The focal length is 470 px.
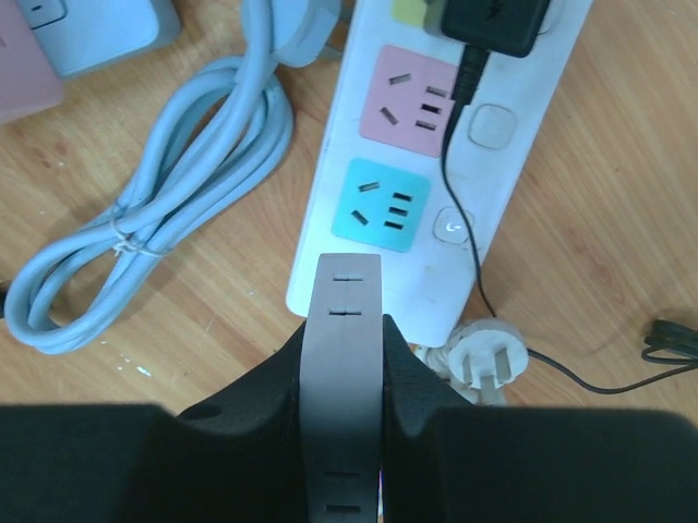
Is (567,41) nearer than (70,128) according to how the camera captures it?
Yes

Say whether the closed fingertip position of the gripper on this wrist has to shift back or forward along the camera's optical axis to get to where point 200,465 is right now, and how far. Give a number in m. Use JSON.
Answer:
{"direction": "back", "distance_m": 0.105}

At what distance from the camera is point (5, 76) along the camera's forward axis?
0.501 ft

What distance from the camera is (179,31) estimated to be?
0.190 meters

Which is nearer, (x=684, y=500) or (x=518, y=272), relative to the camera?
(x=684, y=500)

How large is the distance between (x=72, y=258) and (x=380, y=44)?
0.574 feet

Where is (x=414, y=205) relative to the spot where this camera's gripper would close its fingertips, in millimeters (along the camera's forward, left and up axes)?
(39, -26, 41)

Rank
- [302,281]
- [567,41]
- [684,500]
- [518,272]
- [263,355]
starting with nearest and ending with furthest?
[684,500] → [567,41] → [302,281] → [518,272] → [263,355]

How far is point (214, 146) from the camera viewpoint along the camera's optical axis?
0.552 feet

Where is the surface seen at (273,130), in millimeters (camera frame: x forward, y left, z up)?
(195, 31, 54)

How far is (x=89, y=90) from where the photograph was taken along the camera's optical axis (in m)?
0.206

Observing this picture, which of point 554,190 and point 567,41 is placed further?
point 554,190

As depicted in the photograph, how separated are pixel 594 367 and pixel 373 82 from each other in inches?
7.81

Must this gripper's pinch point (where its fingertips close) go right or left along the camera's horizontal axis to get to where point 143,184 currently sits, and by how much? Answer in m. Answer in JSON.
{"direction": "left", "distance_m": 0.084}

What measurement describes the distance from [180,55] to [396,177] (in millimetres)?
104

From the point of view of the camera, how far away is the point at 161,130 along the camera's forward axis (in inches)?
7.08

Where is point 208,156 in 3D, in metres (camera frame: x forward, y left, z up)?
(0.170, 0.050, 0.038)

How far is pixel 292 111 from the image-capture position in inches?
8.07

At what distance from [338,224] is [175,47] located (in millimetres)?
101

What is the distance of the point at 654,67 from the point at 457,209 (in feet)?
0.340

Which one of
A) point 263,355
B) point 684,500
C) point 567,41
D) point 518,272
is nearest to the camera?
point 684,500

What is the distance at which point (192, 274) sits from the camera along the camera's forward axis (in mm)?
242

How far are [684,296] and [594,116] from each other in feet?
0.366

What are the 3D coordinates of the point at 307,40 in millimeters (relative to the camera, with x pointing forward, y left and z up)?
(160, 14, 76)

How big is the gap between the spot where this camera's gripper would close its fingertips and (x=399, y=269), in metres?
0.058

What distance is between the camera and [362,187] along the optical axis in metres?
0.186

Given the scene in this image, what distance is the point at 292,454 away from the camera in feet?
0.244
